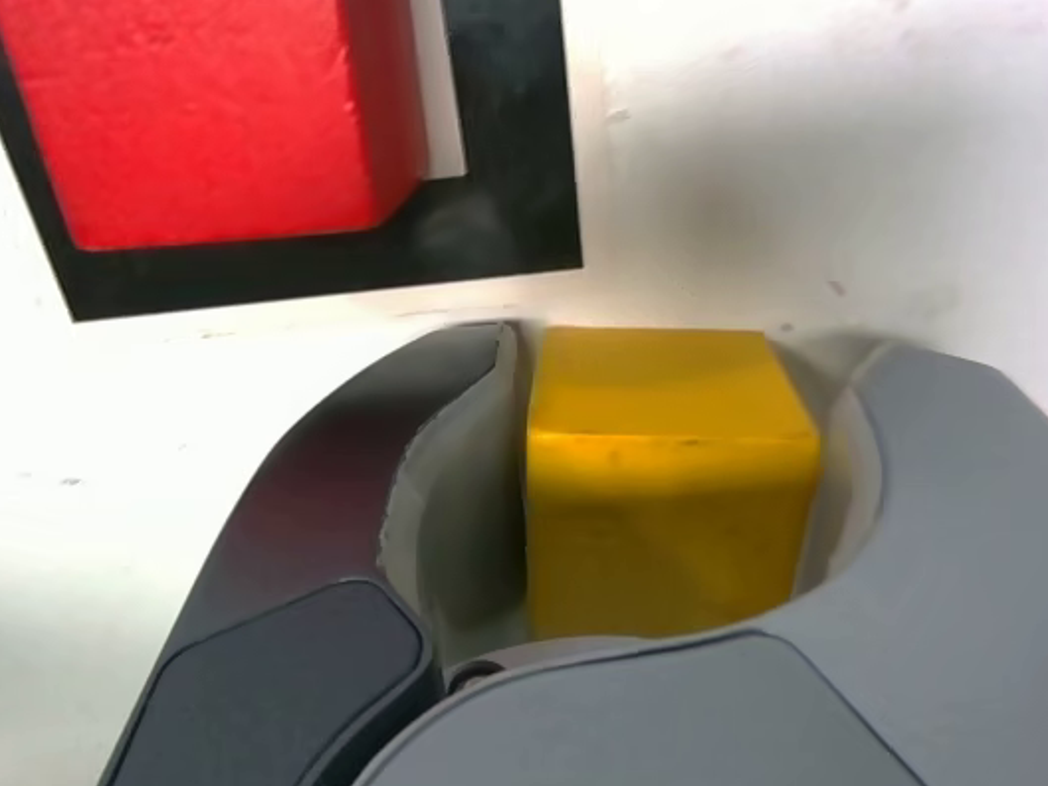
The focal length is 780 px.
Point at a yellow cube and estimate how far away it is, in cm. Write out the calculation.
Position in the image: (668, 493)
Endpoints: (527, 482), (817, 482)
Size in pixels = 817 - 527 = 290 px
Actual size: about 3.9 cm
Depth = focal length * actual size / size in pixels = 780 * 3.9 / 290 = 10.5 cm
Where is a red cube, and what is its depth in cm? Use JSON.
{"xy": [175, 78], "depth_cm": 8.7}
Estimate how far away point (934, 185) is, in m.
0.124
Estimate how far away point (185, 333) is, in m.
0.146
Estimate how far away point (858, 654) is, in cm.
6.0
